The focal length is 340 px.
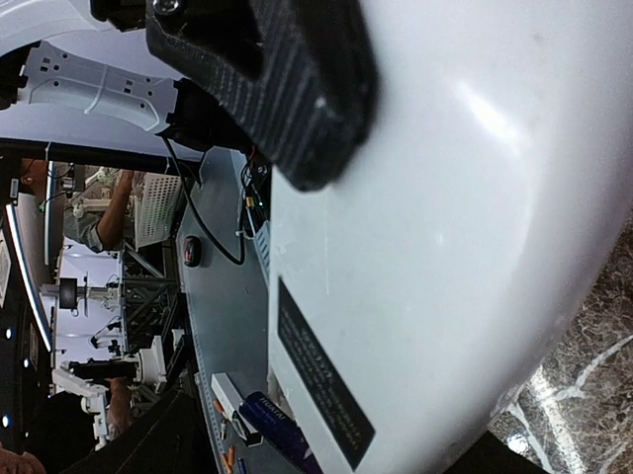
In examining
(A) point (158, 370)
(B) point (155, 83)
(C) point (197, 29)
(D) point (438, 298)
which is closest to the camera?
(D) point (438, 298)

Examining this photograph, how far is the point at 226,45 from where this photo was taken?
5.2 cm

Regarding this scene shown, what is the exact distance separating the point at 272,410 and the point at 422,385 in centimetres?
7.6

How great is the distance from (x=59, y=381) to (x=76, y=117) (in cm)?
65.8

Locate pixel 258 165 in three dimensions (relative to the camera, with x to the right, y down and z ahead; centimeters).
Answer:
(-6.7, -10.0, 46.2)

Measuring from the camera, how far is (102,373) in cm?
82.6

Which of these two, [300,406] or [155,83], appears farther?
[155,83]

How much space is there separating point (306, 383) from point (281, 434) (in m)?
0.038

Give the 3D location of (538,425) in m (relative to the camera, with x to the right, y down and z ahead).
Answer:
(0.137, 0.111, 0.147)

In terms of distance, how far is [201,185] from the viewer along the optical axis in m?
0.731

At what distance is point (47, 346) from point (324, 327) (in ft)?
13.759

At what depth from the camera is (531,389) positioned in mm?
157

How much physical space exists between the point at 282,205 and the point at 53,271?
4.262m

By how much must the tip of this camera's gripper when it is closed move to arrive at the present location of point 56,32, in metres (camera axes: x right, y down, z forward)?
(-0.188, -0.206, 0.079)

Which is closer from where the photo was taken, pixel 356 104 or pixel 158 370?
pixel 356 104

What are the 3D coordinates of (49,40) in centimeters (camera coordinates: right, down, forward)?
(-46.9, -35.9, 42.1)

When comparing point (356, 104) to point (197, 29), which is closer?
point (356, 104)

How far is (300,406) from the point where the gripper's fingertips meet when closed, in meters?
0.028

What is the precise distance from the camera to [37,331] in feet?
9.549

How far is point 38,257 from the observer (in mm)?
3062

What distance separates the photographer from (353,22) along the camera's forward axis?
28 millimetres

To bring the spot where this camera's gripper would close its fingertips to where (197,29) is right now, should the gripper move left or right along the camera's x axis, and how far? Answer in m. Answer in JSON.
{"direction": "left", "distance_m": 0.024}

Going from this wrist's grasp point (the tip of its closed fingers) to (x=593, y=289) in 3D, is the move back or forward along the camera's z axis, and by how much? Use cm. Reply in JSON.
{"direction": "forward", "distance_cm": 4.1}

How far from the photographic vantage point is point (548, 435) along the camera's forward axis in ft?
0.460

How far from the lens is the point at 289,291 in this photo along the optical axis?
0.063m

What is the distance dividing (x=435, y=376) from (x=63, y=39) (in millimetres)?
710

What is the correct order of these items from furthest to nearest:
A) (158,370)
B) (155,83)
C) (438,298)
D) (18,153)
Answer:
(158,370), (18,153), (155,83), (438,298)
